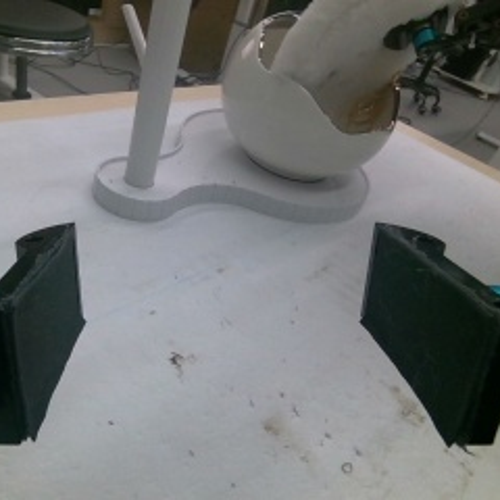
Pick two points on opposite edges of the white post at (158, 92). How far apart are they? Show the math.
Physical span ≈ 1.9 cm
Opposite edges: (140, 89), (172, 95)
Span in the image = √((172 − 140)² + (95 − 89)²) = 33 px
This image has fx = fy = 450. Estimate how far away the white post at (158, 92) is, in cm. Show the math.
Distance = focal length × physical span ÷ span in the image = 450 × 1.9 ÷ 33 = 25.9 cm
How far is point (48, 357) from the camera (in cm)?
8.7
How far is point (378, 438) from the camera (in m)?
0.20
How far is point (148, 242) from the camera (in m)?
0.27
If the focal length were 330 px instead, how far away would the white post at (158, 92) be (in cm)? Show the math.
Distance = focal length × physical span ÷ span in the image = 330 × 1.9 ÷ 33 = 19.0 cm
